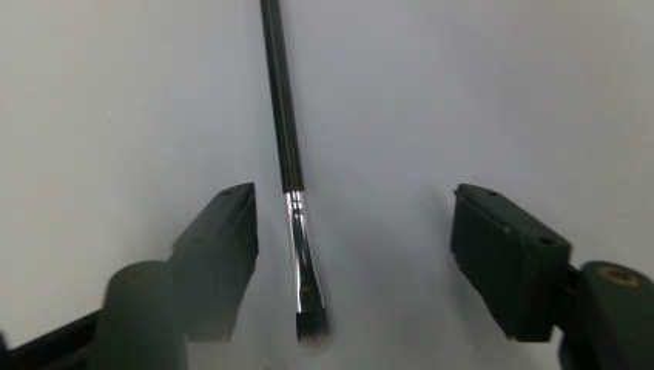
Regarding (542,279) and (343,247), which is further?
(343,247)

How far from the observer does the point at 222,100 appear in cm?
13.0

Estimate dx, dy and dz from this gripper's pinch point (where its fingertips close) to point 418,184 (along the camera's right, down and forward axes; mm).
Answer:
(23, -7, 5)

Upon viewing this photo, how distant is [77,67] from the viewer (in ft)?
0.457

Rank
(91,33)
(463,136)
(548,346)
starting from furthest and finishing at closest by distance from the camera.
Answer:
(91,33) → (463,136) → (548,346)

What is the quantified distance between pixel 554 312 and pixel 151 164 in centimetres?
13.4

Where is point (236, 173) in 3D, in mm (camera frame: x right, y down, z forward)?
(-34, -4, 125)

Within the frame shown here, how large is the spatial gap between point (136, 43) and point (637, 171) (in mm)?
191

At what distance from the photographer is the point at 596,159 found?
112mm

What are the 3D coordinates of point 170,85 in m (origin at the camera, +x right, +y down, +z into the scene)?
(-0.062, -0.040, 0.133)

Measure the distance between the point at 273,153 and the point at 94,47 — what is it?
0.301ft

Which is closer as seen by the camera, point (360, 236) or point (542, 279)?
point (542, 279)

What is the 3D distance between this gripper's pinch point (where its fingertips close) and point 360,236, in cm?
1.3

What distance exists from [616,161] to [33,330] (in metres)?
0.217

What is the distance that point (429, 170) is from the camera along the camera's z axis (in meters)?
0.118

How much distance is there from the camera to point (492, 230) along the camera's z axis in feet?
0.242

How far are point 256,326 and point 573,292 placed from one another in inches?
3.73

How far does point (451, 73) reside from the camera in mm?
122

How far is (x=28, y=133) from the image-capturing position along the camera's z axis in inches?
5.42

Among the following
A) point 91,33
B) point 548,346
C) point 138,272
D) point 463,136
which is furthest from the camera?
point 91,33

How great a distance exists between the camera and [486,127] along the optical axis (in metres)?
0.118

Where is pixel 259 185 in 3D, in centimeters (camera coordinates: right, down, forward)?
(-2.5, 0.0, 12.4)

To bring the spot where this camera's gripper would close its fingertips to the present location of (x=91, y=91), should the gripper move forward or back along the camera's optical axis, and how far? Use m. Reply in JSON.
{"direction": "forward", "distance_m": 0.025}

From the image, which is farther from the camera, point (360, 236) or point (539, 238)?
point (360, 236)

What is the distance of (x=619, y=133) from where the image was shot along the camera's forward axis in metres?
0.112

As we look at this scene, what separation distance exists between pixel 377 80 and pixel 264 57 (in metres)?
0.045

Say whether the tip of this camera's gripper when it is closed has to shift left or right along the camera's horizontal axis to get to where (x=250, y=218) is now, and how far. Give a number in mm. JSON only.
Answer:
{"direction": "left", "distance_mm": 29}
